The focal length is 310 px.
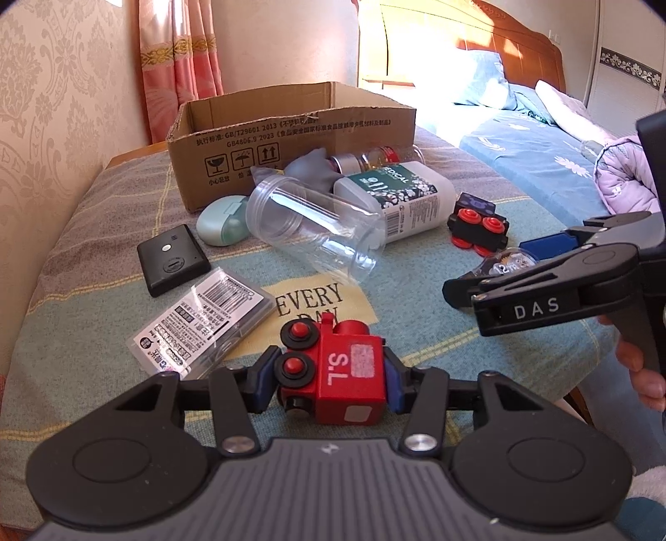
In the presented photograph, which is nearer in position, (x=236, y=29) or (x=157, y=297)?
(x=157, y=297)

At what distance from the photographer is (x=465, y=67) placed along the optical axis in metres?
1.199

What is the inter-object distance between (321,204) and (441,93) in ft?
4.536

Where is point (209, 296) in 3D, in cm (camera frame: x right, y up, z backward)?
(-7.6, -1.1, -18.7)

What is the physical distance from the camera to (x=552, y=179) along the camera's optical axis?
0.628 meters

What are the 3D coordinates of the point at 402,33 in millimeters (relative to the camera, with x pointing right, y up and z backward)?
(352, 1189, -1123)

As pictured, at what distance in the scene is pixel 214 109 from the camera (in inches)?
16.25

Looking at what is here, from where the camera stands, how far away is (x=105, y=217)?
25.6cm

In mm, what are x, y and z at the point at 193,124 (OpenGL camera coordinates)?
(-214, 244, -412)

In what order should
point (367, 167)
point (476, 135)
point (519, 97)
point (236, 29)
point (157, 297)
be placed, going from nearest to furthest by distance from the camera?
point (157, 297)
point (367, 167)
point (476, 135)
point (236, 29)
point (519, 97)

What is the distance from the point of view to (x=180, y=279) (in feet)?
0.681

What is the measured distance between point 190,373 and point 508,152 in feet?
3.114

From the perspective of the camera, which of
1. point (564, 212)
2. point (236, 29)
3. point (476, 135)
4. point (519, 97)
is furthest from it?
point (519, 97)

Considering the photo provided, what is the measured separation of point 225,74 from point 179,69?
58.8 cm

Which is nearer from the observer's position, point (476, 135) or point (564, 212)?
point (564, 212)

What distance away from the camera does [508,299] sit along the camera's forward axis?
11.4 centimetres

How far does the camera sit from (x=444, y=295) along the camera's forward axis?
19.2cm

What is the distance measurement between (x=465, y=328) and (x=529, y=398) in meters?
0.114

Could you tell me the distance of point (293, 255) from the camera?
0.708 ft

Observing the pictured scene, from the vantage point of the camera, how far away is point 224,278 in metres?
0.199

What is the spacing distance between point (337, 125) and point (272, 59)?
4.295 feet

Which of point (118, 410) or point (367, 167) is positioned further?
point (367, 167)

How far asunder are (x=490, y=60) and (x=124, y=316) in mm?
1931
